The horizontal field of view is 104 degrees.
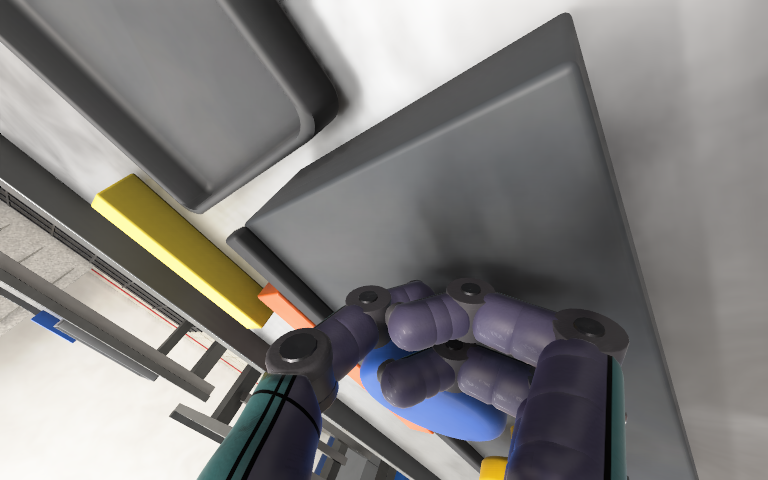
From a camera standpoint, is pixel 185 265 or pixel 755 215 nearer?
pixel 755 215

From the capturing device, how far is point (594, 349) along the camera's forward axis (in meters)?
0.049

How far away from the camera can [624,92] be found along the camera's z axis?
8.9 cm

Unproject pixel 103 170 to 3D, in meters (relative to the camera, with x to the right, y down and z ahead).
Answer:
(-0.229, -0.057, 0.246)

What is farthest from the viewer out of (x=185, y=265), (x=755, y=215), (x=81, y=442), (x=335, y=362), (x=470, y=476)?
(x=81, y=442)

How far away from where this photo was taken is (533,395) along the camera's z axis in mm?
46

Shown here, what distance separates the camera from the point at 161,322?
4740 millimetres

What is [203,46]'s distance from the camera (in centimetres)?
12.5

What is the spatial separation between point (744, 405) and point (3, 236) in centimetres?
521.7

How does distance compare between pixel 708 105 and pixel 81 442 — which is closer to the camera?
pixel 708 105

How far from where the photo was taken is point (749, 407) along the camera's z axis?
157 mm

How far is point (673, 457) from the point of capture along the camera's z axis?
0.399 feet

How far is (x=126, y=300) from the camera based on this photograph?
4.478m

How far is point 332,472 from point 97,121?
12.544 feet

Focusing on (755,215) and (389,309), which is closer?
(389,309)

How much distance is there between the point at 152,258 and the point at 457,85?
14.98 inches

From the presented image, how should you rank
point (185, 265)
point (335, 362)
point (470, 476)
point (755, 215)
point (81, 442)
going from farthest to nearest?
point (81, 442) → point (470, 476) → point (185, 265) → point (755, 215) → point (335, 362)

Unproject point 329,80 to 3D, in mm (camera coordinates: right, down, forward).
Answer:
(-21, -61, 116)

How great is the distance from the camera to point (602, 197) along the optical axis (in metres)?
0.062

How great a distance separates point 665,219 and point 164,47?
0.702 ft

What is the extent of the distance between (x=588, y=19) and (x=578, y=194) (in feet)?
0.179

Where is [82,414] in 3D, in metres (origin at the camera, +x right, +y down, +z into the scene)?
(-3.924, 2.271, 3.930)

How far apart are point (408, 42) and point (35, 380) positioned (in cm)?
586.4
